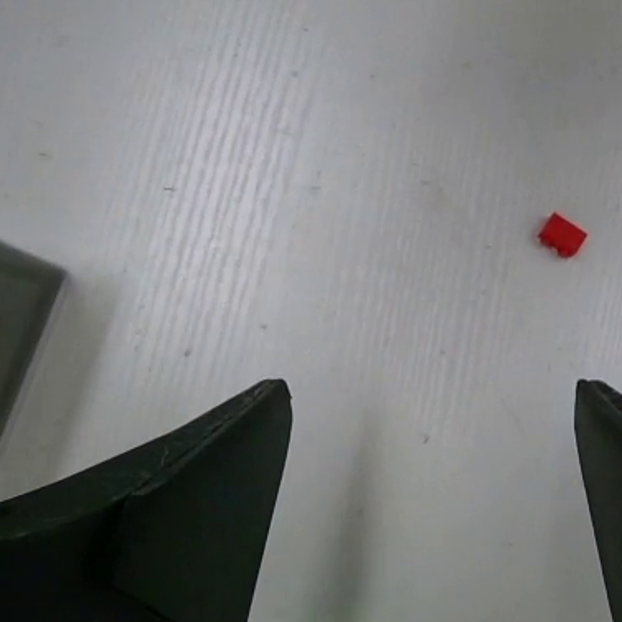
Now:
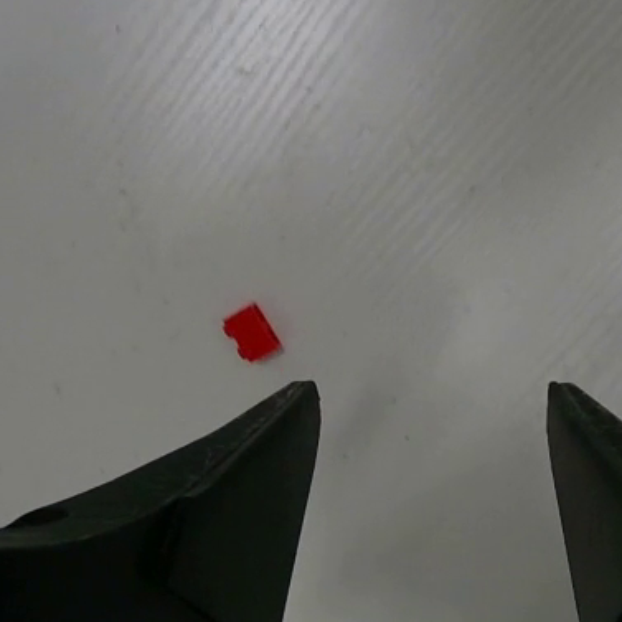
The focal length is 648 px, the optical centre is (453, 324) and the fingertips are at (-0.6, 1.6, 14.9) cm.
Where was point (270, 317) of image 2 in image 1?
[565, 218]
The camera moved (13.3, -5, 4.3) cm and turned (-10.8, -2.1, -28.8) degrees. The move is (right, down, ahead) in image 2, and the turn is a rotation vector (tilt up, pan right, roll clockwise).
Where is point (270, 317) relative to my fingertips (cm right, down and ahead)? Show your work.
Match in image 1: (565, 218)
Lens distortion: small
Without the rotation = (565, 218) rotated by (10.8, 2.1, 28.8) degrees = (664, 169)
Parallax in x = 664 - 270 = 394 px
Pixels from centre = 664 - 453 = 211 px
Depth = (focal length · move right - pixels from centre · move ahead) / parallax = (648 · 13.3 - 211 · 4.3) / 394 = (8618.4 - 907.3) / 394 = 7711.1 / 394 = 19.6 cm
Right of the camera = (x - centre x) · depth / focal length = (270 - 453) · 19.6 / 648 = -5.5 cm
Down from the camera = (y - centre y) · depth / focal length = (317 - 324) · 19.6 / 648 = -0.2 cm
Offset = (right, down, depth) - fingertips = (-5.5, -0.2, 19.6) - (-0.6, 1.6, 14.9) = (-4.9, -1.8, 4.7) cm
Would the fingertips close on that exact spot? no
